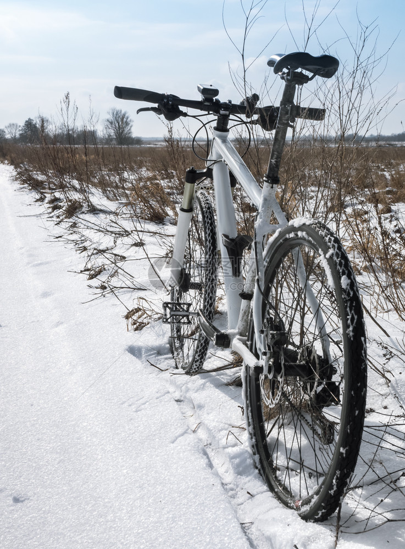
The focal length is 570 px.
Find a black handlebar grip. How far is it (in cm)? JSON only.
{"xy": [137, 94], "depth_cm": 170.6}
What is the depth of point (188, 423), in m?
1.718
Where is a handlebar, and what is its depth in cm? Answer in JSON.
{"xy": [212, 107], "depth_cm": 176.9}
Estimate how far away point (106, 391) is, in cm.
187.8
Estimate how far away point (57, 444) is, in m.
1.624
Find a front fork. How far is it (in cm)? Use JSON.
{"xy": [182, 234], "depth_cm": 204.7}
